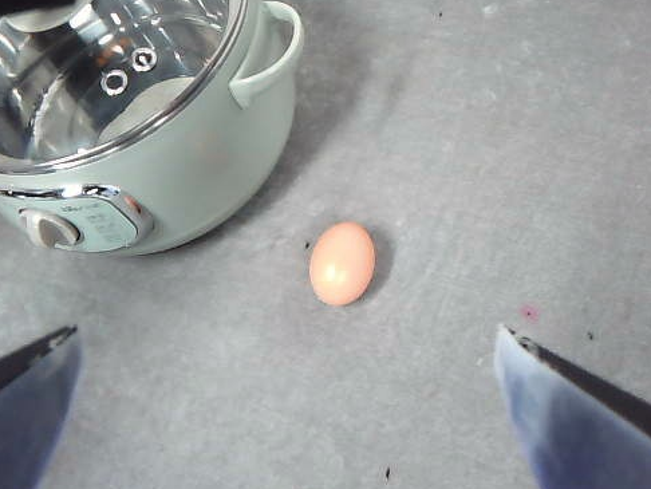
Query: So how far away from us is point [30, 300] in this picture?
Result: approximately 472 millimeters
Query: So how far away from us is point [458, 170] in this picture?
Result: approximately 444 millimeters
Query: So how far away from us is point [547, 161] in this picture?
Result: approximately 432 millimeters
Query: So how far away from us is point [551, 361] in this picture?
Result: approximately 117 millimeters
